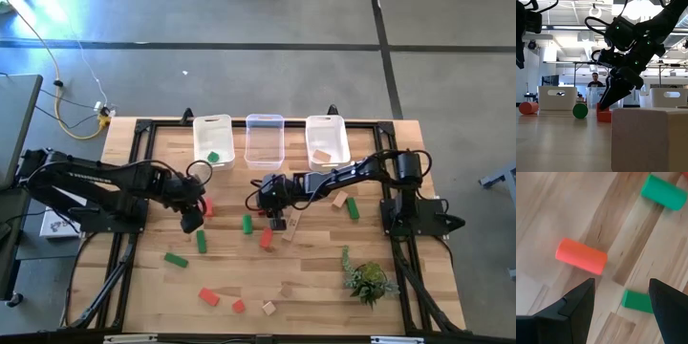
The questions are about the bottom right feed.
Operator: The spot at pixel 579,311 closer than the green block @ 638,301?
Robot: yes
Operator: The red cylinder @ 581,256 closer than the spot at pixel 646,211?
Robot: yes
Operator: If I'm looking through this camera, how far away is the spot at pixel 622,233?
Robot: Approximately 22.7 centimeters.
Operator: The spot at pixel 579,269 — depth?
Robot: It's about 21.9 centimeters away.
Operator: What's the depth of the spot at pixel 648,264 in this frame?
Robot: Its depth is about 23.0 centimeters.
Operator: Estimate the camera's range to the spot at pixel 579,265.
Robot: 19.9 centimeters or so.
